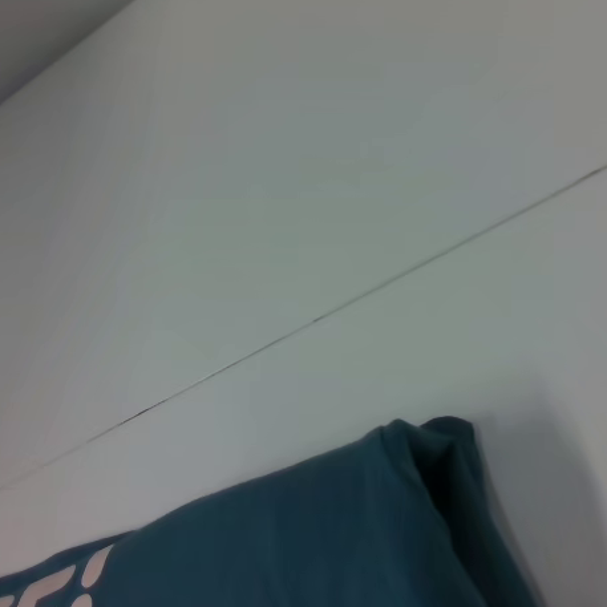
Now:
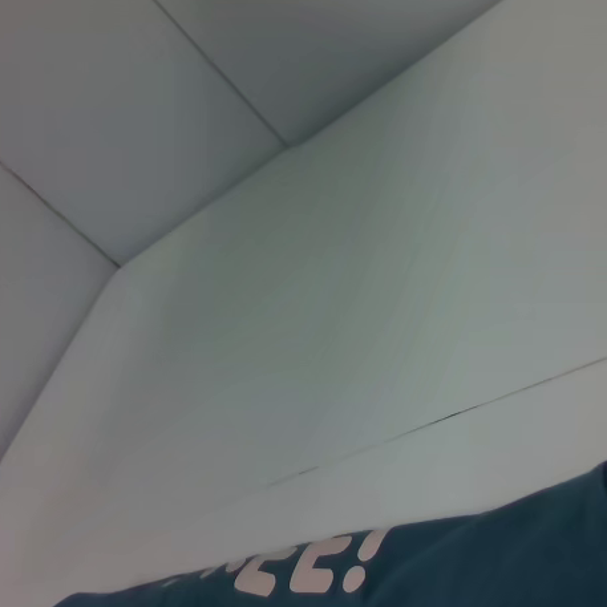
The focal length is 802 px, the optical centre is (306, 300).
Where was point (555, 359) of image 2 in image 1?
[239, 343]
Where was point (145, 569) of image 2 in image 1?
out of view
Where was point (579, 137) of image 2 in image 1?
[260, 107]
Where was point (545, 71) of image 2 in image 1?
[228, 36]
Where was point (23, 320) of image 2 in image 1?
out of view
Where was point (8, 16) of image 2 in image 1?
out of view
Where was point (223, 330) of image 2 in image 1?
out of view
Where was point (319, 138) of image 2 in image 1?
[6, 108]
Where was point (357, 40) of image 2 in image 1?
out of view
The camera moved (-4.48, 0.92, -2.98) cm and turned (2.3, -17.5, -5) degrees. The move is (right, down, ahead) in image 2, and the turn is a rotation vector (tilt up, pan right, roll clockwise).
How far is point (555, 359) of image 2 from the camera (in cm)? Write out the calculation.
Match in image 1: (239, 343)
Lens distortion: small
Without the rotation = (239, 343) rotated by (-2.3, 17.5, 5) degrees = (482, 382)
Disparity in x = 482 - 555 = -73 px
Pixels from centre = 482 - 306 = 176 px
Depth = (focal length * move right - pixels from centre * move ahead) / disparity = (802 * (-4.48) - 176 * (-2.98)) / (-73) = (-3592.96 - (-524.48)) / (-73) = -3068.48 / (-73) = 42.0 cm
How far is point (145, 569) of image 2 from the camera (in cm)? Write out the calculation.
Match in image 1: out of view, so can't triangulate
Estimated depth: about 58.4 cm
